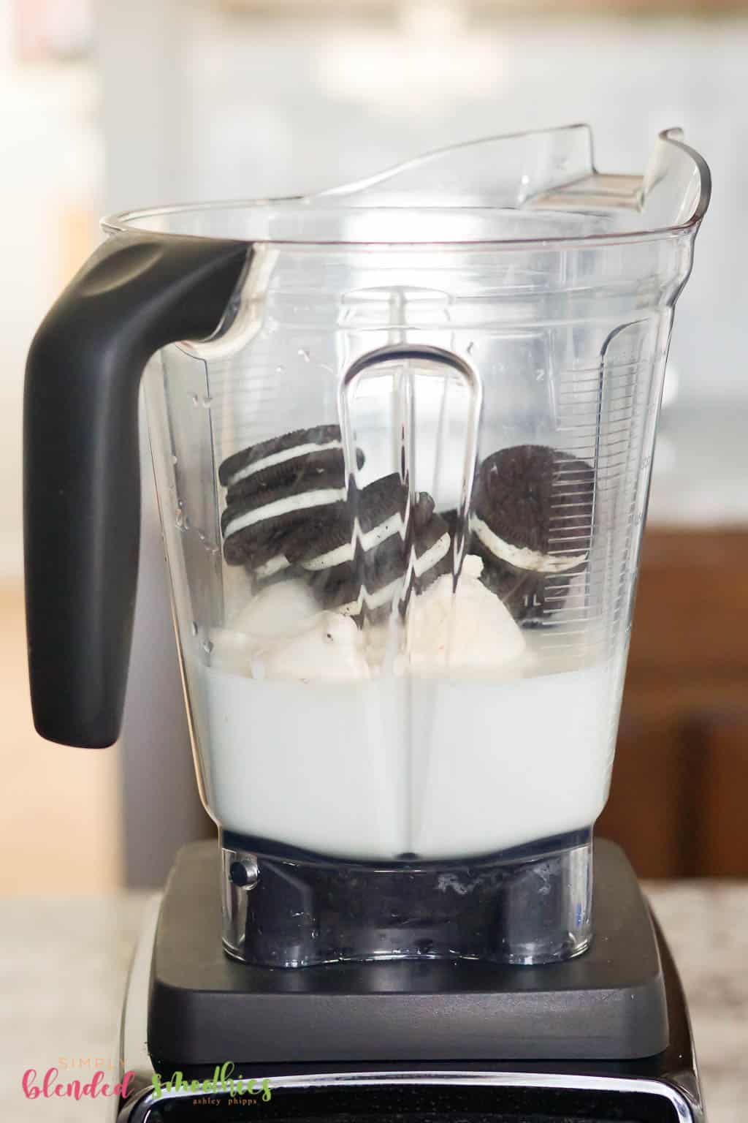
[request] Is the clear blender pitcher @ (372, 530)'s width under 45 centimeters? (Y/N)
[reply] Y
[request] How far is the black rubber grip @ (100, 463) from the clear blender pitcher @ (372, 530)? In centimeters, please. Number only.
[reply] 9.4
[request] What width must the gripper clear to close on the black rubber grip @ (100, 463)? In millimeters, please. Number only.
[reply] 36
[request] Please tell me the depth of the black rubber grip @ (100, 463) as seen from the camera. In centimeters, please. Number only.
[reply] 69.3
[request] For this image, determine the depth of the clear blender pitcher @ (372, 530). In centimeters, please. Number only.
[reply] 72.5
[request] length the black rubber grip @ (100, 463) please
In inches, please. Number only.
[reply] 6.4
